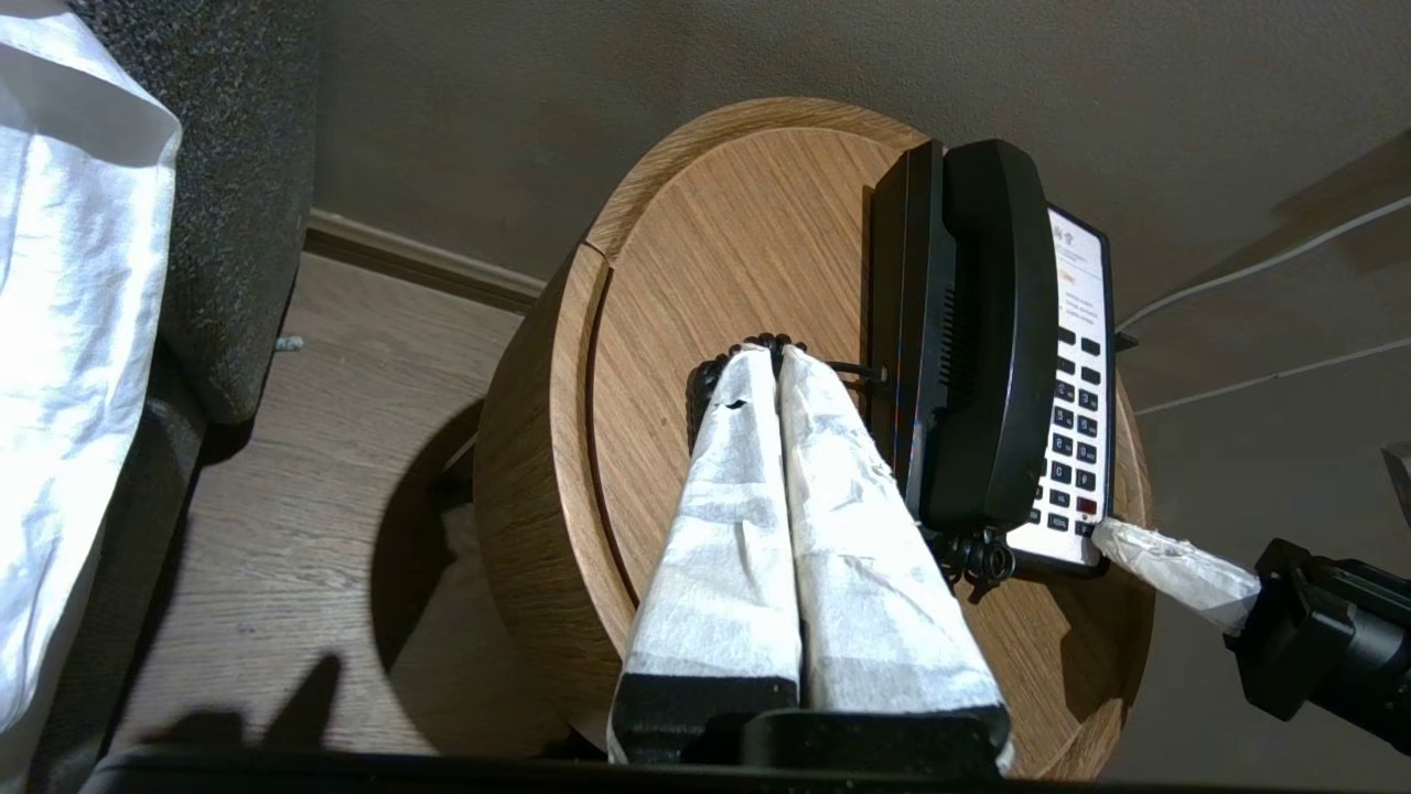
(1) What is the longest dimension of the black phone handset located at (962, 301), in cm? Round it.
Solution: About 22cm.
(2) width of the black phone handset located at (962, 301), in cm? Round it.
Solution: About 9cm.
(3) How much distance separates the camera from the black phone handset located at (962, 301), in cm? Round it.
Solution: About 36cm.
